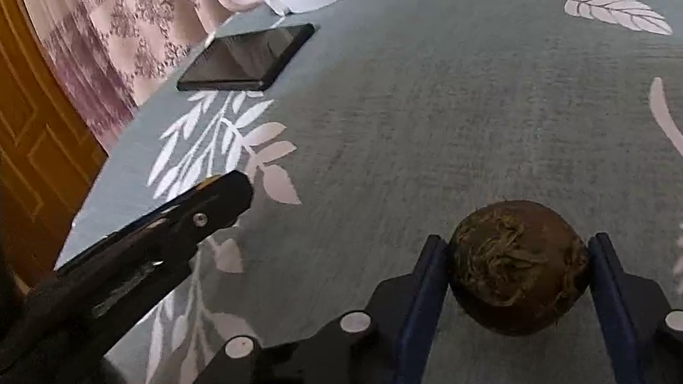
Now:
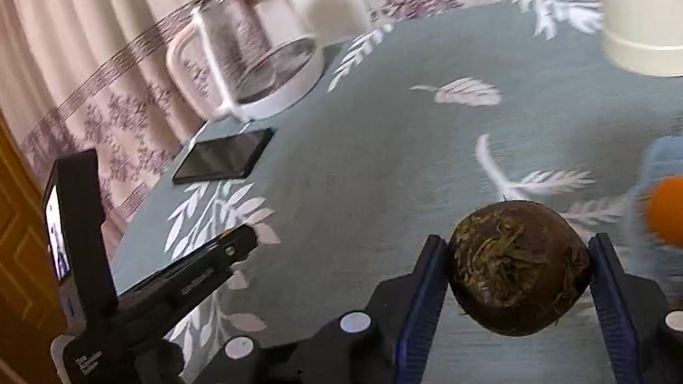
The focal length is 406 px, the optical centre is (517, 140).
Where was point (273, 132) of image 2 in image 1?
[314, 29]
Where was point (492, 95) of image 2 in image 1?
[656, 21]
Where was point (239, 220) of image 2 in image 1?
[246, 154]
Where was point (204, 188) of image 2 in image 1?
[210, 99]
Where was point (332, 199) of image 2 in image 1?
[392, 144]
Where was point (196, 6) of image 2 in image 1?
out of view
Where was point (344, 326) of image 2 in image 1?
on the gripper
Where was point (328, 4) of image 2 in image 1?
out of view
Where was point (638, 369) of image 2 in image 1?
on the gripper
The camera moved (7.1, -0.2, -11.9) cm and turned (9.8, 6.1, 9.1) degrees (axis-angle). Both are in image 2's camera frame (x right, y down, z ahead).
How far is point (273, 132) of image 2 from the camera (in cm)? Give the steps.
In image 1: (314, 29)
Lens distortion: too large to triangulate
Estimated depth ≈ 41.2 cm
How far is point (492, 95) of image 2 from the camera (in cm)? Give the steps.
In image 1: (656, 21)
Lens distortion: too large to triangulate
Estimated depth ≈ 36.2 cm
